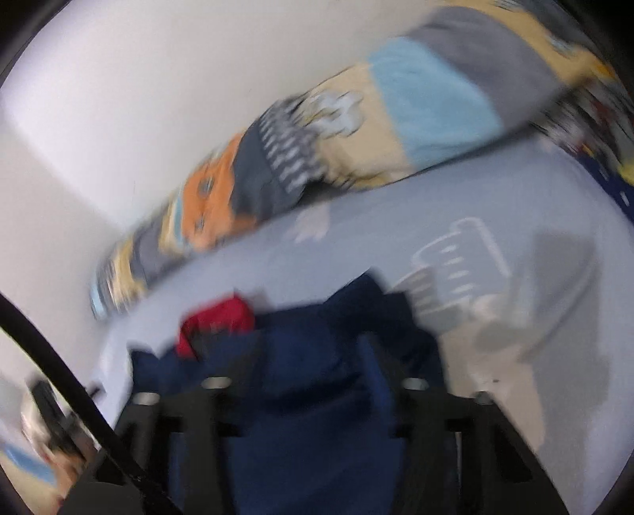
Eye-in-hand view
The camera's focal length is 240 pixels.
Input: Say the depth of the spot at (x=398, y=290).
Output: 230 mm.
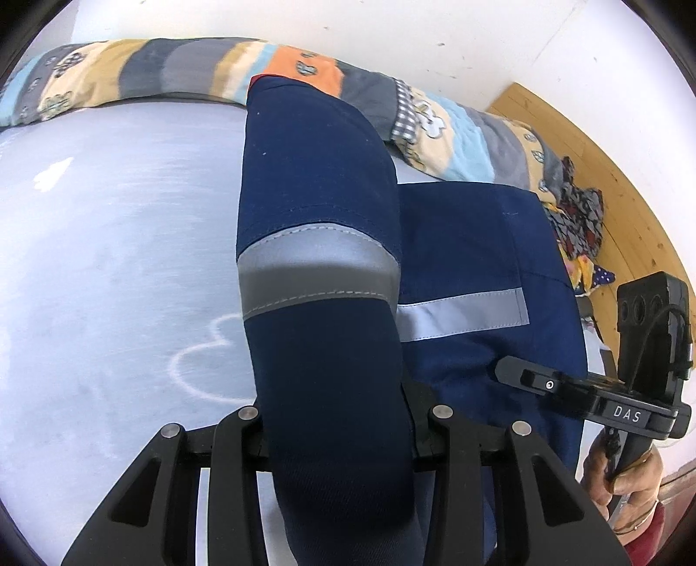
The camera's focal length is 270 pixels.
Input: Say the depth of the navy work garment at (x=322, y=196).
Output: 102 mm.
